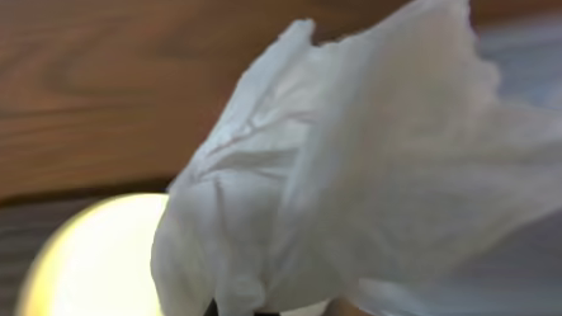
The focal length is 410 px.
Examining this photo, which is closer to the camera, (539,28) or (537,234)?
(537,234)

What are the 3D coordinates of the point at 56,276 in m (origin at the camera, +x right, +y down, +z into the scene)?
(-0.161, 0.084, 0.275)

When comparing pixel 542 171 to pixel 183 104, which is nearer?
pixel 542 171

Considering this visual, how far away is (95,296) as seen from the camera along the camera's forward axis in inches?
10.78

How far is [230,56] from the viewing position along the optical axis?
32.8cm

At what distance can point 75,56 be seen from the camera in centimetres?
34.0

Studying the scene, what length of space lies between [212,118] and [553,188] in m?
0.230

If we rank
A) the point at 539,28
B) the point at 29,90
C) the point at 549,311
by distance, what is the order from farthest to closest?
the point at 29,90
the point at 539,28
the point at 549,311

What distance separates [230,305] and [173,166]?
243mm

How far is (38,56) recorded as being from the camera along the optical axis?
1.124ft

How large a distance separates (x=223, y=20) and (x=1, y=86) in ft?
0.675

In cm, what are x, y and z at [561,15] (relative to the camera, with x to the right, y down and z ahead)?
(19.5, -9.9, 31.4)

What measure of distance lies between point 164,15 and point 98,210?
0.562 feet

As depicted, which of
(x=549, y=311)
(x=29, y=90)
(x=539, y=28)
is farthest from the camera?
(x=29, y=90)

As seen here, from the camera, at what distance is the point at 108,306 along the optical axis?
0.896ft

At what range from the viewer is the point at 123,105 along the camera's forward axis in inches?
12.81

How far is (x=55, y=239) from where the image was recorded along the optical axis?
300mm

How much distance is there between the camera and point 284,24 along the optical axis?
33.1cm

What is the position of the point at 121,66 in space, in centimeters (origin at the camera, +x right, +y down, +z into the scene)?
(-13.4, -7.7, 33.4)

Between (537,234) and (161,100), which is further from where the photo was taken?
(161,100)

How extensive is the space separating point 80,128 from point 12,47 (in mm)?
111

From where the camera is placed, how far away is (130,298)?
273 mm

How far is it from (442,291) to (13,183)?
1.088ft
